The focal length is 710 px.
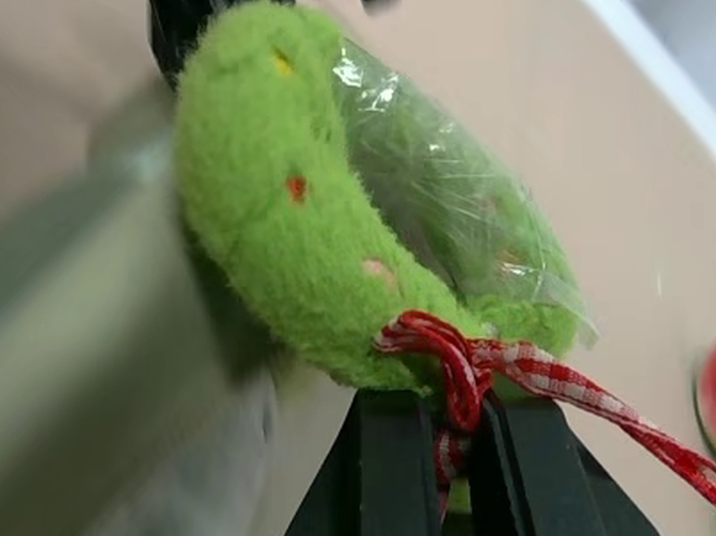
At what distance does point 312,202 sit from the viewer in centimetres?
8.4

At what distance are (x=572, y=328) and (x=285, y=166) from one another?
54mm

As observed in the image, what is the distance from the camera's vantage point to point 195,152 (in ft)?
0.286

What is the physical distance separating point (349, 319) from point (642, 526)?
0.125 ft

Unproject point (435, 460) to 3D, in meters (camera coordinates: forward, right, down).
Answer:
(0.083, 0.009, 0.023)

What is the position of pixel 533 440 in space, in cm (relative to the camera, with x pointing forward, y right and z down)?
(7.3, 1.8, 1.8)

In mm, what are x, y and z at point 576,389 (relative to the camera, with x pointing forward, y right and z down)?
(90, 28, 16)

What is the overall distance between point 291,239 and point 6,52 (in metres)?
0.235

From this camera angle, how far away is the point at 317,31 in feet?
0.322

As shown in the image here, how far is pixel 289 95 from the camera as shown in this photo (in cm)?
8.8

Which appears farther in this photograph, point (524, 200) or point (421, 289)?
point (524, 200)

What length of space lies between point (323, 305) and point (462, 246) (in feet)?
0.119

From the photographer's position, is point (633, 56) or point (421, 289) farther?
point (633, 56)

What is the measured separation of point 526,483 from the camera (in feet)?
0.222

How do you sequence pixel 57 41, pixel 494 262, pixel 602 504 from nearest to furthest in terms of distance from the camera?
pixel 602 504 < pixel 494 262 < pixel 57 41

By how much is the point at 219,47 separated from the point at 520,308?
54 mm

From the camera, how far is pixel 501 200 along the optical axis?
4.67 inches

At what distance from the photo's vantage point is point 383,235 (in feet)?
0.293

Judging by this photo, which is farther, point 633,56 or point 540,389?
point 633,56

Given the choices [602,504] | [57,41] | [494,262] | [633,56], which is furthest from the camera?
[633,56]

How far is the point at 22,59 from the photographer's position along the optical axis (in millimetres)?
271

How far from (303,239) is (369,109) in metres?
0.032

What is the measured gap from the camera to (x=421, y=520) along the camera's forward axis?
0.211 feet
